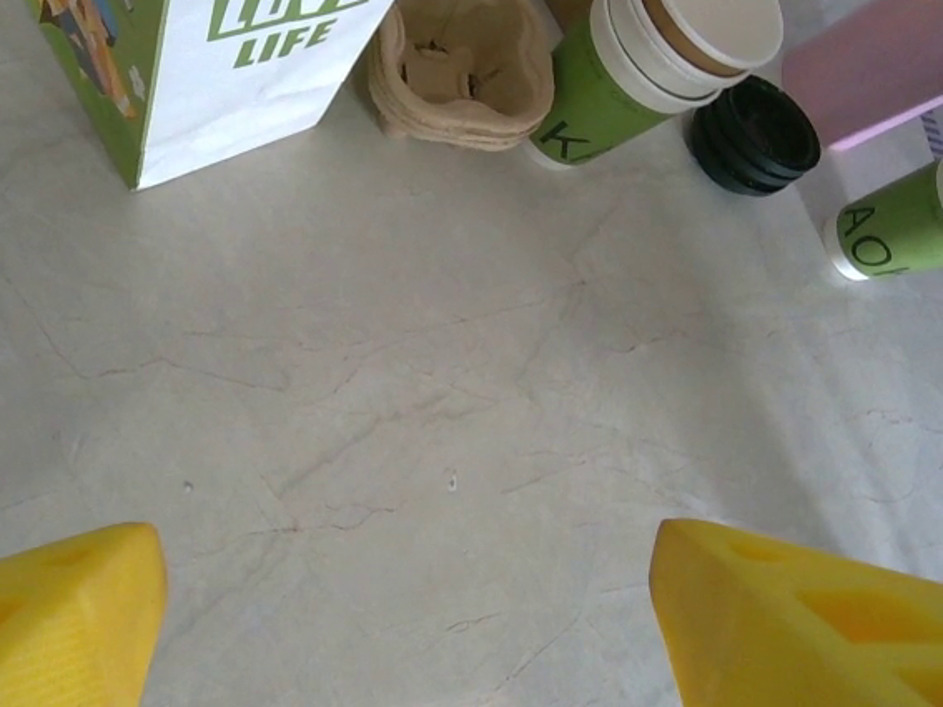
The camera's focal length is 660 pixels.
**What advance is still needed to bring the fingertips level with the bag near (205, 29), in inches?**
7.0 inches more.

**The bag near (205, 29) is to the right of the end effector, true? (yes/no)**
no

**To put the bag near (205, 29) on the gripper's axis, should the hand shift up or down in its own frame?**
Move the gripper up.

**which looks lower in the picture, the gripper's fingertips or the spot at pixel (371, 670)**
The spot at pixel (371, 670) is lower in the picture.

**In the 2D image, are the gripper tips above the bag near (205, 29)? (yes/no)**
No.

